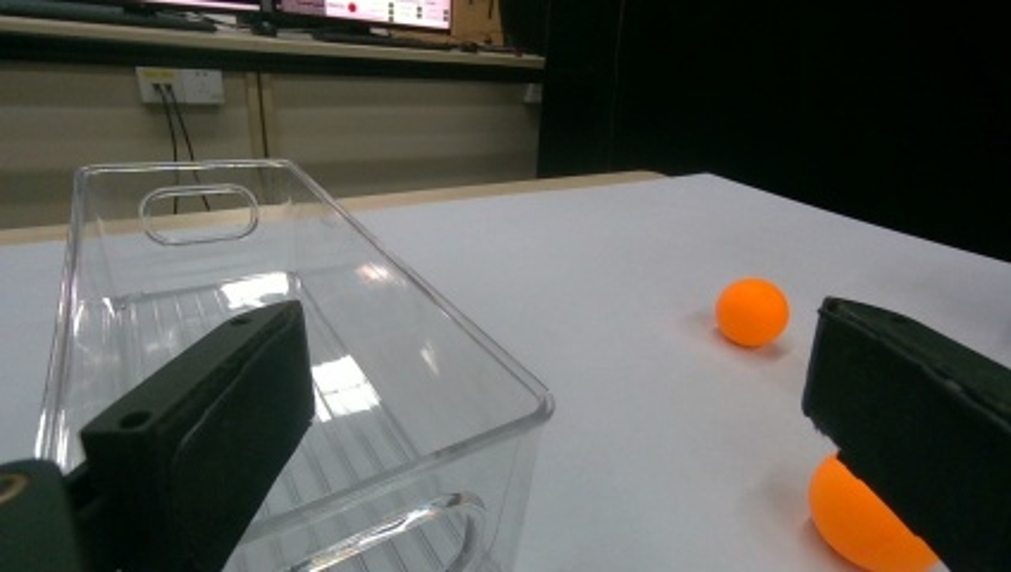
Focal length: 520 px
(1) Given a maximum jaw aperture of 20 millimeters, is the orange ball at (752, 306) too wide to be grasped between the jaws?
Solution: yes
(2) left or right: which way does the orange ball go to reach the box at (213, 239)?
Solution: left
